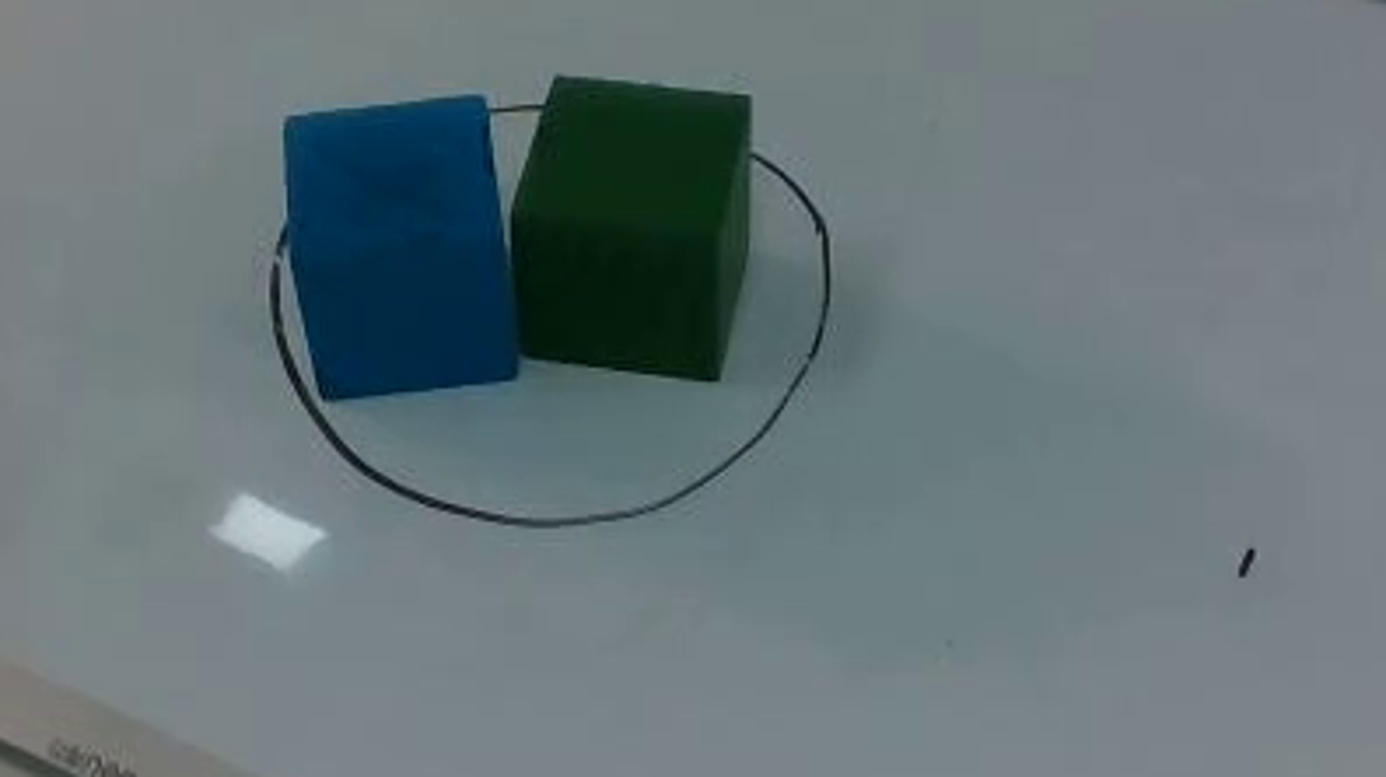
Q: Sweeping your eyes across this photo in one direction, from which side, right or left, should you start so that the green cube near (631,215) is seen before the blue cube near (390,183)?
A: right
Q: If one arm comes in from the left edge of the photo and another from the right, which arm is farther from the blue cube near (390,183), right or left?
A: right
